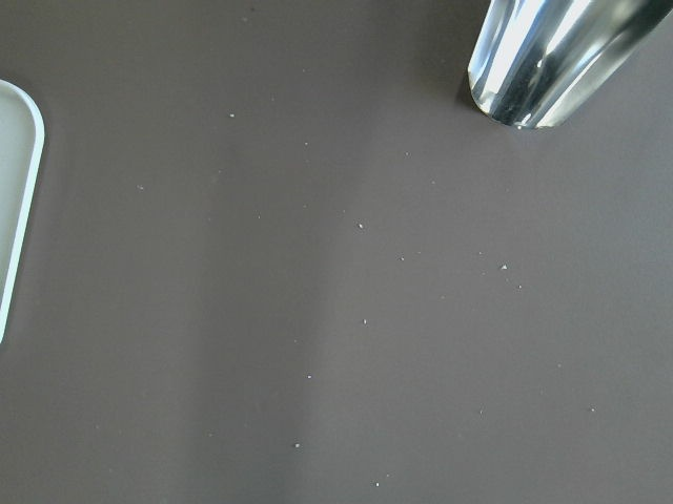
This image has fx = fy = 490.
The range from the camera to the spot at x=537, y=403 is 13.5 in.
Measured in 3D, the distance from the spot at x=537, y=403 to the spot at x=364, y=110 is 9.4 in.
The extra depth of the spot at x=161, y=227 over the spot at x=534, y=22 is 2.6 in.
